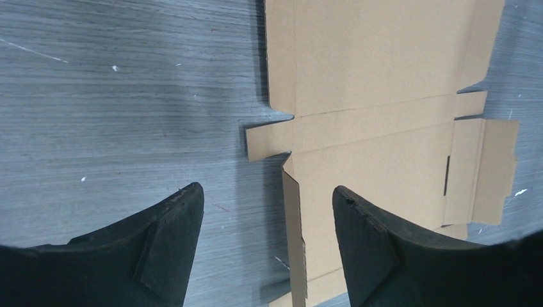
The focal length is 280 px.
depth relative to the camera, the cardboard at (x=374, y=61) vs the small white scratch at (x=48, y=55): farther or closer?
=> Farther
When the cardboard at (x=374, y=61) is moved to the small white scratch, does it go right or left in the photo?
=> Left
